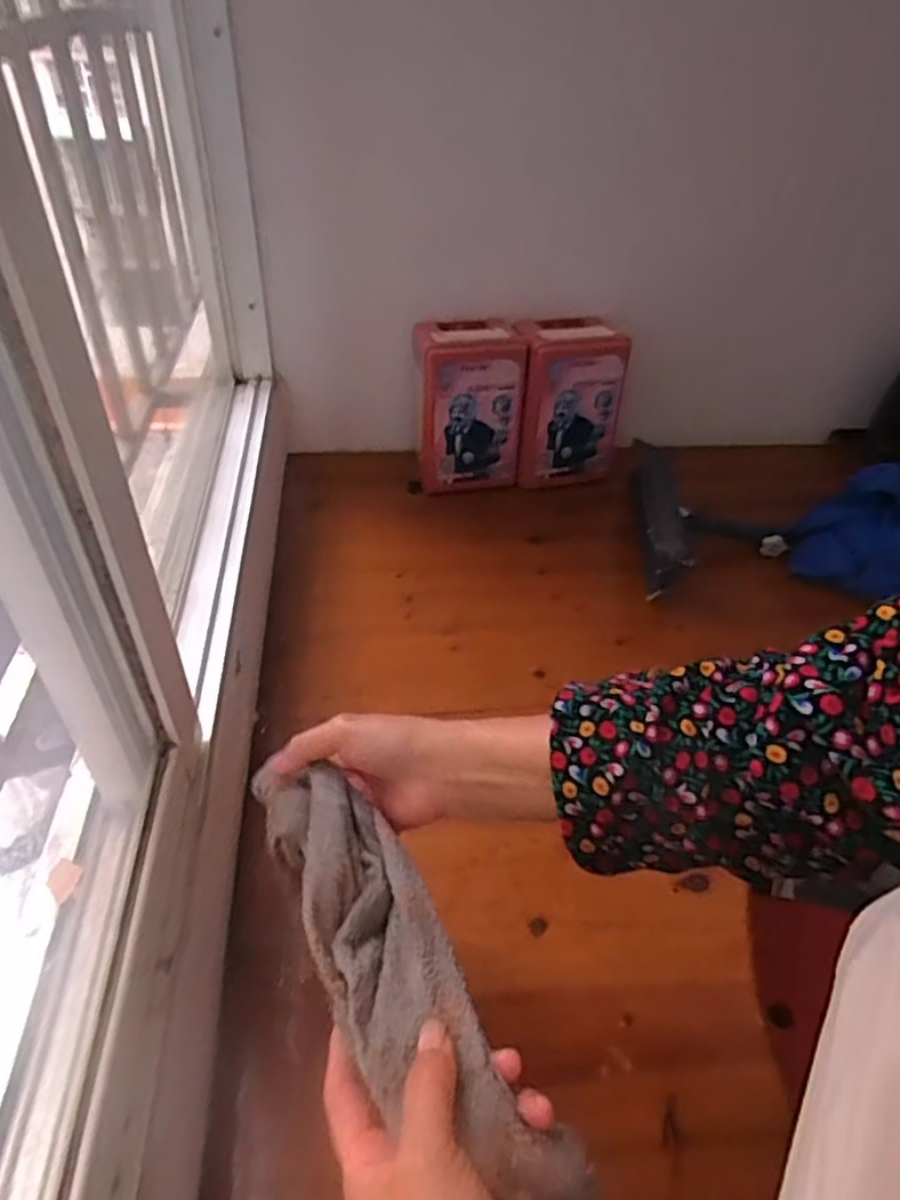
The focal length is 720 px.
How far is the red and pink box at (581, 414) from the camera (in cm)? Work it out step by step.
Edge pixels: (577, 318), (574, 483)
True span ≈ 23.1 cm
Span in the image = √((577 - 574)² + (483 - 318)²) = 165 px
Depth = focal length · true span / span in the image = 720 · 23.1 / 165 = 100.8 cm
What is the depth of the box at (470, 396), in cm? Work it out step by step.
Edge pixels: (469, 321), (472, 489)
True span ≈ 23.5 cm
Span in the image = √((472 - 469)² + (489 - 321)²) = 168 px
Depth = focal length · true span / span in the image = 720 · 23.5 / 168 = 100.7 cm
